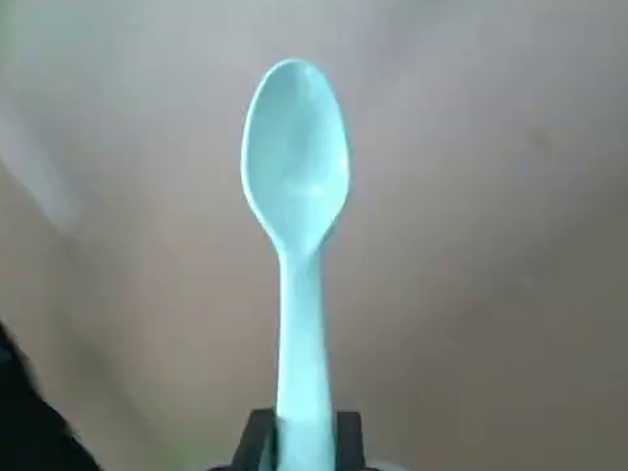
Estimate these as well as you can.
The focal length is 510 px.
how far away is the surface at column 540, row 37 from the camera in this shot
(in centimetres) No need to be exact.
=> The camera is 25 cm from the surface at column 540, row 37.
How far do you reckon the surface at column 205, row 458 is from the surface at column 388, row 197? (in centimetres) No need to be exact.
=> About 38 cm.
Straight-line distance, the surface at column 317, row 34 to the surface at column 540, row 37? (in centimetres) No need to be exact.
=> roughly 13 cm
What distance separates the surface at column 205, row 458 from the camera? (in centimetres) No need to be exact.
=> Depth: 54 cm.
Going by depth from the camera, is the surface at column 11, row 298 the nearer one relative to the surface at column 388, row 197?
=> No.
